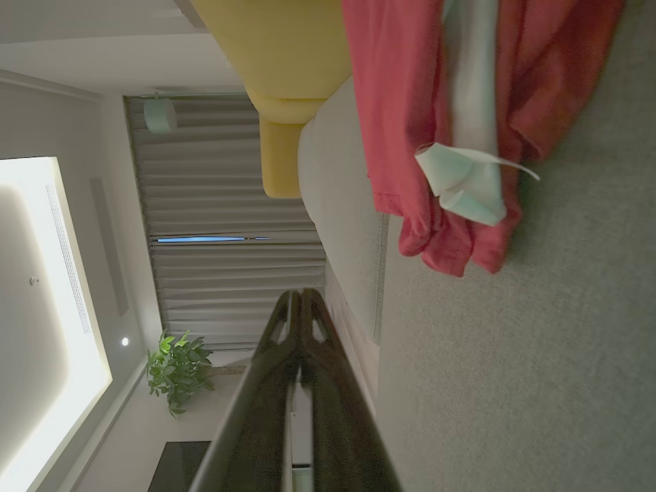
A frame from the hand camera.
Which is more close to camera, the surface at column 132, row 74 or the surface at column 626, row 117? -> surface at column 626, row 117
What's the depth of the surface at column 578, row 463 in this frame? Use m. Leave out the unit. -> 0.14
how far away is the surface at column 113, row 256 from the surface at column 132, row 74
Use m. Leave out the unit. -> 1.86
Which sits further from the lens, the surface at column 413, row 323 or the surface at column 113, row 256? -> surface at column 113, row 256
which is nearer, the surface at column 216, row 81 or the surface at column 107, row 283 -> surface at column 216, row 81
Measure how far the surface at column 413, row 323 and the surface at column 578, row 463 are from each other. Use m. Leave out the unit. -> 0.17
